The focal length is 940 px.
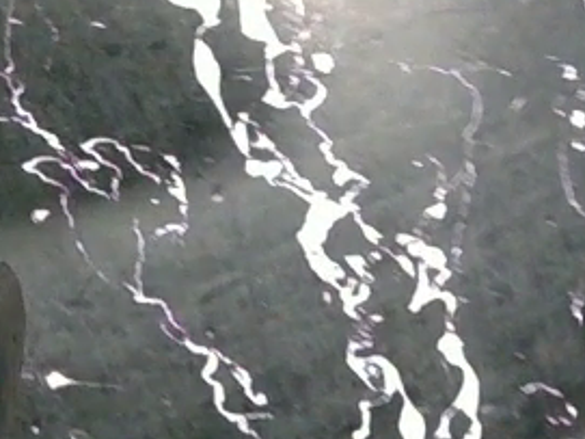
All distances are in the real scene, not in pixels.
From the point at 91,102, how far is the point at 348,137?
6.1cm

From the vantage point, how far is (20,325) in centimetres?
15.0

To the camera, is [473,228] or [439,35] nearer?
[439,35]

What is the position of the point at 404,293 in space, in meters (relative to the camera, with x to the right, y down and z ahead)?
(0.030, 0.019, 0.247)

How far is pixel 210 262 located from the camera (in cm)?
22.6

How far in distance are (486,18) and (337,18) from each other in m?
0.038

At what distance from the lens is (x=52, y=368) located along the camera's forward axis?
0.225m

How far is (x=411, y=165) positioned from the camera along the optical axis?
232mm

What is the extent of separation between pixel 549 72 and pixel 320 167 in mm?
64

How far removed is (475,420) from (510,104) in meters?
0.095

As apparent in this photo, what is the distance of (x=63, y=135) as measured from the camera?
0.668 feet

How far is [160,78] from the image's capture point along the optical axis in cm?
20.5

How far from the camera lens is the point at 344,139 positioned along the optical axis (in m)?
0.224

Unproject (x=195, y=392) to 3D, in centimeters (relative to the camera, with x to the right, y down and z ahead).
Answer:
(-2.4, 4.4, 24.0)

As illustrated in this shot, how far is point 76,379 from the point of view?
0.750 ft

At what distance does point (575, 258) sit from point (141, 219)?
0.122m

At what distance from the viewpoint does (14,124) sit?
0.200 meters

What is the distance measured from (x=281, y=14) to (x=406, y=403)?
11.7cm

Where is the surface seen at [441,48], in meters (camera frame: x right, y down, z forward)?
(0.036, -0.041, 0.222)
